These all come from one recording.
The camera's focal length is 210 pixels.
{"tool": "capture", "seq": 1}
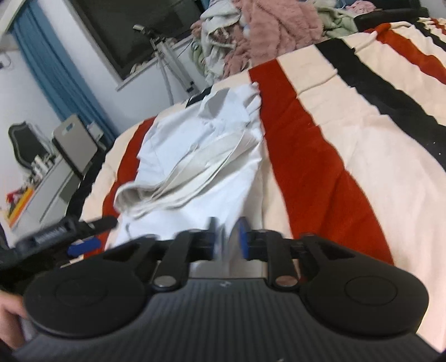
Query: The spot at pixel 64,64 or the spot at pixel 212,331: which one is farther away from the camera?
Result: spot at pixel 64,64
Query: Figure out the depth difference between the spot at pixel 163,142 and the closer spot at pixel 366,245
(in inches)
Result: 10.7
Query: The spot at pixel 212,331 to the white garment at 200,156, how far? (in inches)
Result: 7.9
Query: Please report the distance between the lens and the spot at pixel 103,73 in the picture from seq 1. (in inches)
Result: 57.4
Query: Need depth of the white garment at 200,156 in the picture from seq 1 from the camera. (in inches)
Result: 9.0
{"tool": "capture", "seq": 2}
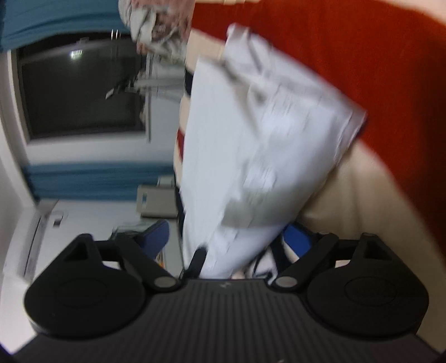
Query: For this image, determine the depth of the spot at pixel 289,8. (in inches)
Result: 6.1
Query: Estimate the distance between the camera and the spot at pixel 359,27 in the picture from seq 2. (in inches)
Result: 3.4
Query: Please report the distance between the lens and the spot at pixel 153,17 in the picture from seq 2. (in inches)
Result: 32.9
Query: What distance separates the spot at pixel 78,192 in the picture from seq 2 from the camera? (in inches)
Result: 72.0
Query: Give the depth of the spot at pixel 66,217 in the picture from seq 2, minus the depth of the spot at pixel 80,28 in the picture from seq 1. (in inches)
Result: 21.7
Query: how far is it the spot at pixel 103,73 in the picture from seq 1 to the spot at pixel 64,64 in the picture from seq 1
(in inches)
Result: 17.3
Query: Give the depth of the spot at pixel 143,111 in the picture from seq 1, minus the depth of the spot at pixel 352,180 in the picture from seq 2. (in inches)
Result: 62.3
